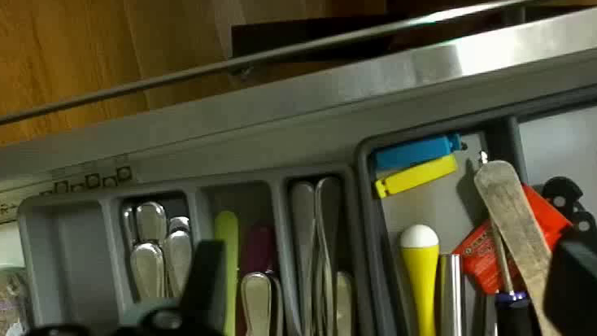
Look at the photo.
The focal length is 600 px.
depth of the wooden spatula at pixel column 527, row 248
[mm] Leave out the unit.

420

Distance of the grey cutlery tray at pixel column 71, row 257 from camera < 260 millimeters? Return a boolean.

false

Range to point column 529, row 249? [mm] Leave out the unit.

419

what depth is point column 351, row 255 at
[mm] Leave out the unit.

436

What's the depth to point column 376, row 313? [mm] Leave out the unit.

428

